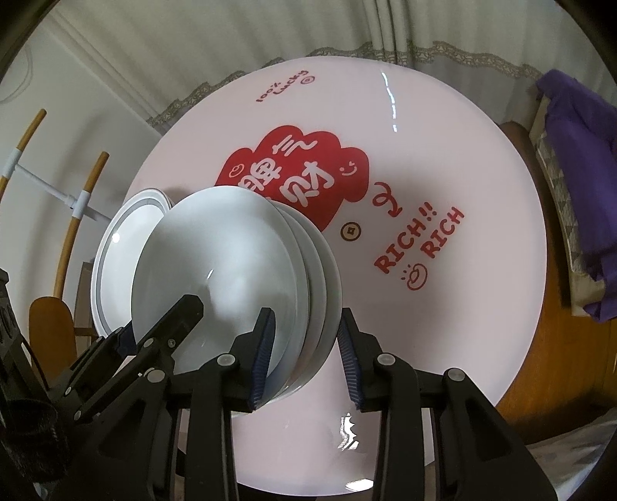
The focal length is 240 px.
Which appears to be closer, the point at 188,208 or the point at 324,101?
the point at 188,208

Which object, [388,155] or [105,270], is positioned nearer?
[388,155]

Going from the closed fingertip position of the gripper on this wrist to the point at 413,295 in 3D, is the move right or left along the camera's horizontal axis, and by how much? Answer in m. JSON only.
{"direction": "right", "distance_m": 0.070}

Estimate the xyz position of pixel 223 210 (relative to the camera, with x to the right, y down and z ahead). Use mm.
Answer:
(-48, -25, 133)

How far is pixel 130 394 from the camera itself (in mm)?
51

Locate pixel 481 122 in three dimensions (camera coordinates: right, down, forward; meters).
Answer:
(0.176, -0.130, 0.160)

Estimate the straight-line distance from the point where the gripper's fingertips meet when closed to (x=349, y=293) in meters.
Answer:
0.04

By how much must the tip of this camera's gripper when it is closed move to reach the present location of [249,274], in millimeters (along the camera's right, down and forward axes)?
(-36, -22, 20)

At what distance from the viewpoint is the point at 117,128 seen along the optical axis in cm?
83.9

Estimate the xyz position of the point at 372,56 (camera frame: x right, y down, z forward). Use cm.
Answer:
(24.3, -70.3, 60.5)

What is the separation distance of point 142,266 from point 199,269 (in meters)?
0.04

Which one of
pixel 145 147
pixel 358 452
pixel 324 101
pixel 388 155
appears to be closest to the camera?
pixel 358 452

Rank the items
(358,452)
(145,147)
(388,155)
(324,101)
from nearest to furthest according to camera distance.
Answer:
(358,452), (388,155), (324,101), (145,147)

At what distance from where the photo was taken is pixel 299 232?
0.400 ft

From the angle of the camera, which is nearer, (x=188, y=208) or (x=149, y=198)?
(x=188, y=208)

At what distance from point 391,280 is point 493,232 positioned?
89 millimetres

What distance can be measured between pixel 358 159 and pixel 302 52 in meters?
0.80

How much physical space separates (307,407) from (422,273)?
11.9 cm

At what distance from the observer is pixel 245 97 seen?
27.4 centimetres

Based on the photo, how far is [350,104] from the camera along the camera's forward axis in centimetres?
21.1

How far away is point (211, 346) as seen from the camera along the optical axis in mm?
147

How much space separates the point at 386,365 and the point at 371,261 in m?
0.09

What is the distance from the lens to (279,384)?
0.09 m

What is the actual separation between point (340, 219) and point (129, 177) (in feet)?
4.58

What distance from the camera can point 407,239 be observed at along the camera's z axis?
0.503 feet

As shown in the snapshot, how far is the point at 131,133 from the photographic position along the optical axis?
36.90 inches

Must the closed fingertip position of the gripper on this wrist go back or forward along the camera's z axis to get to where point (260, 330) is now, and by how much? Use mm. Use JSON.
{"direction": "back", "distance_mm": 33}
